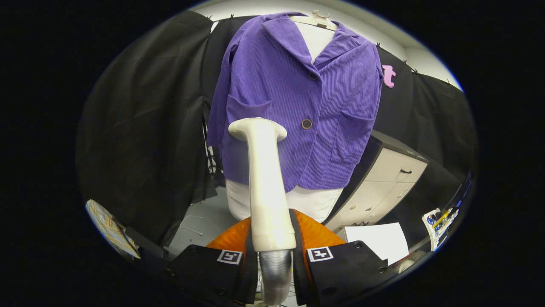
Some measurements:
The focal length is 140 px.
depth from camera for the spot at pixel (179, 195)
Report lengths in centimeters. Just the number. 96.8
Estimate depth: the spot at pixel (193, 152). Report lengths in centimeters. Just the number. 104.0
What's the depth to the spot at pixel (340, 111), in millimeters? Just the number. 284
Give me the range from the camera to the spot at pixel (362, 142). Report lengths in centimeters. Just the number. 31.2
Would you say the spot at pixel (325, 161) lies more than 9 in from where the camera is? Yep
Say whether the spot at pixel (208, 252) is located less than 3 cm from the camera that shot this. Nope
